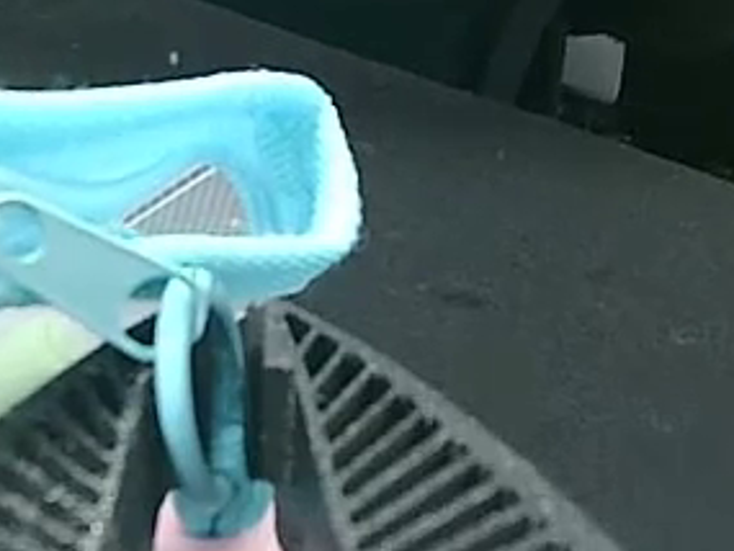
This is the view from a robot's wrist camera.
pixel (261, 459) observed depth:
12.5 centimetres.
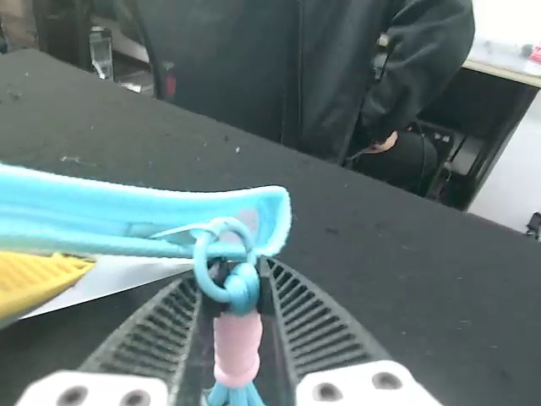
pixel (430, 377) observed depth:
24.7 centimetres.
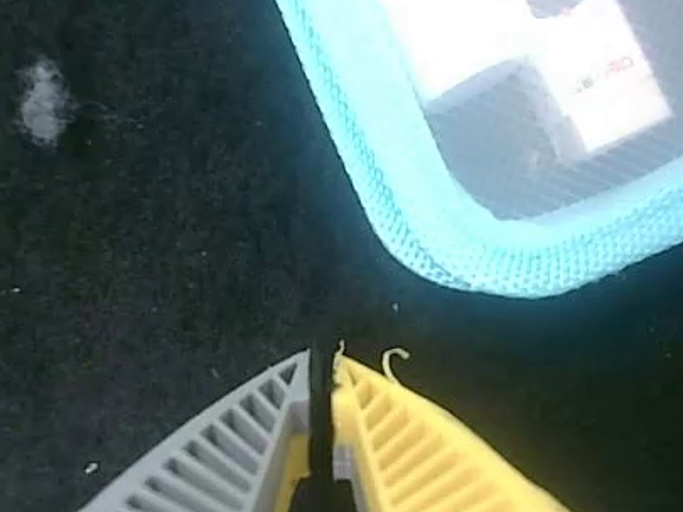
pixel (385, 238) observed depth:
12.3 centimetres.
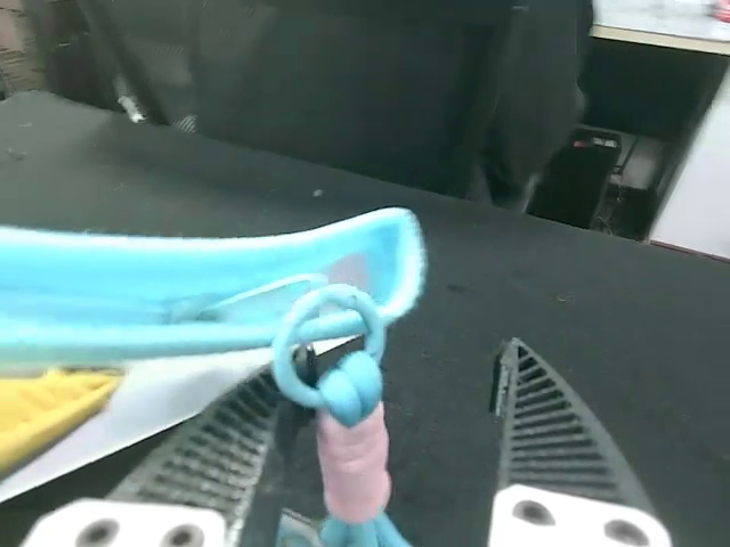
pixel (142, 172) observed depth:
46.9 centimetres.
